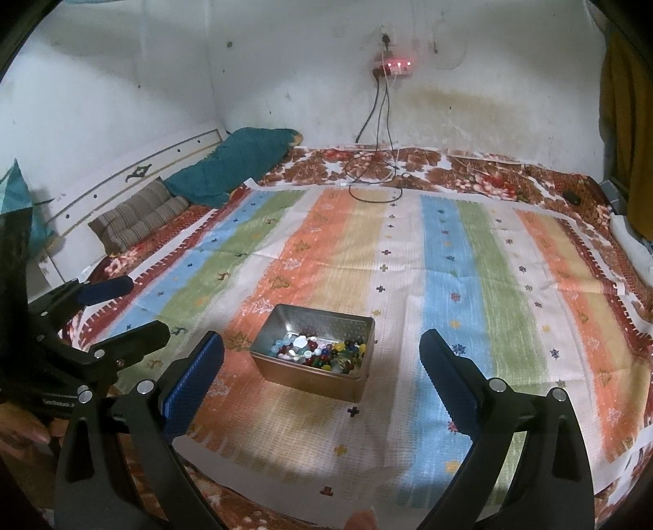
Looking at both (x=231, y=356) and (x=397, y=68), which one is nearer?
(x=231, y=356)

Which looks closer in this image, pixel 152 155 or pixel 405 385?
pixel 405 385

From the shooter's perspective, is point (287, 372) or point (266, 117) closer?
point (287, 372)

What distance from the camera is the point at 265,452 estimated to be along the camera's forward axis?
0.740 ft

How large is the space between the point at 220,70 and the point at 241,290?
4.288ft

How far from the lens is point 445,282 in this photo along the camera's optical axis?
16.89 inches

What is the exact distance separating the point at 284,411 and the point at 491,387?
276mm

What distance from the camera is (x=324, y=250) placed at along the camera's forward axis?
0.554 metres

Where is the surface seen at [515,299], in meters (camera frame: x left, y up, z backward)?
(-0.358, -0.060, -0.372)

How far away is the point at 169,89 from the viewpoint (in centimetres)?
82.0

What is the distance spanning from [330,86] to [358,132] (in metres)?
0.260

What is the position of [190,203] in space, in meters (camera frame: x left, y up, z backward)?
(0.538, 0.255, -0.879)

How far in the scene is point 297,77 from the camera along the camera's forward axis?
0.932 meters

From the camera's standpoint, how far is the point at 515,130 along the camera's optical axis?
73.3cm

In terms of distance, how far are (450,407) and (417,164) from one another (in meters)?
1.004

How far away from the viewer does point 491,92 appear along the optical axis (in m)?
0.682

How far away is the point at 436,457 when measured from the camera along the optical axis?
0.200m

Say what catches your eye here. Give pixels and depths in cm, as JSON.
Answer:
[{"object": "tin", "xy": [327, 381], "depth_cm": 26.4}, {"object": "beads", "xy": [323, 353], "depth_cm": 33.9}]
